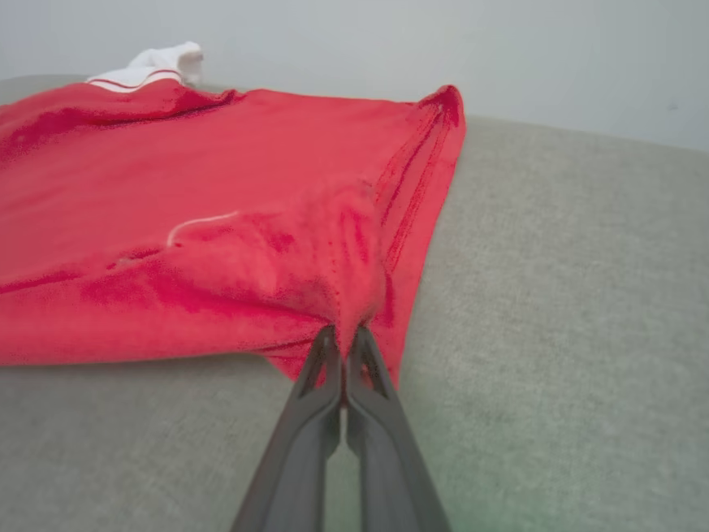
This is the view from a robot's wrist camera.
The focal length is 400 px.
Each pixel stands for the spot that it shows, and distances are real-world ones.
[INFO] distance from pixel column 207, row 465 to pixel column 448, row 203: 17.2 cm.
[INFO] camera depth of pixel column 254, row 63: 57.7 cm.
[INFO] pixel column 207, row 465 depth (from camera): 14.2 cm.
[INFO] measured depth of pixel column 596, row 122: 46.0 cm.
